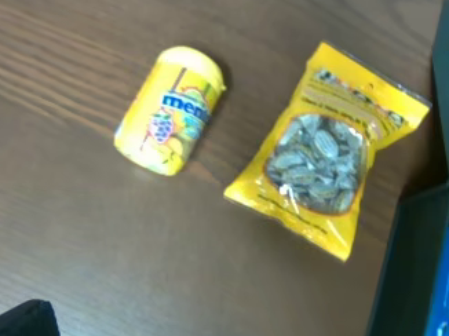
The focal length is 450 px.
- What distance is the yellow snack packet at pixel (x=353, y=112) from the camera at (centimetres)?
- Roughly 37.7 cm.
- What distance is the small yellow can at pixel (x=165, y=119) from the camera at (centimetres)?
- Roughly 32.6 cm.
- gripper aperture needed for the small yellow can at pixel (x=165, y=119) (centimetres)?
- Roughly 5.5 cm.
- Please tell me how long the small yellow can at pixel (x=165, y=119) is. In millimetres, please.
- Roughly 96 mm.
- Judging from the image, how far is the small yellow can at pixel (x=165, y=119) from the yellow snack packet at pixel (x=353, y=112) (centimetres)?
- Roughly 15.6 cm.
